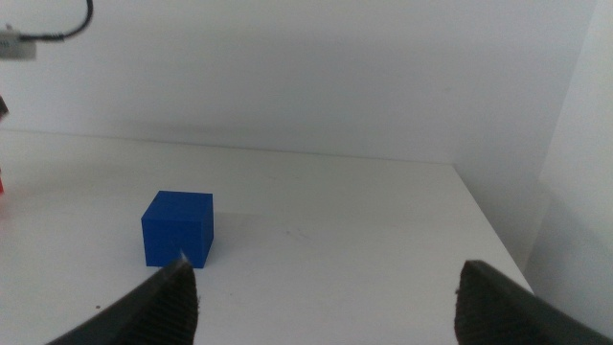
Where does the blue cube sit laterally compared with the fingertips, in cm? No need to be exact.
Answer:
left: 12
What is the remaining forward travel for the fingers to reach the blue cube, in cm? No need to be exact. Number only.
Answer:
23
